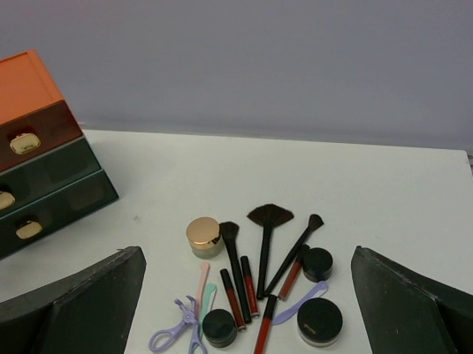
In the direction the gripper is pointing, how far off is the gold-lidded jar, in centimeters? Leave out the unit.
25.7

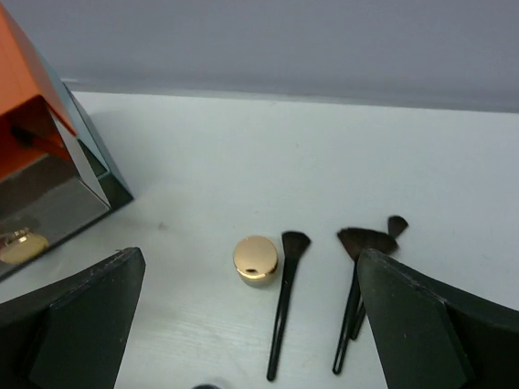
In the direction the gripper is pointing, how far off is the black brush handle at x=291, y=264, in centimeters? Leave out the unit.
17.0

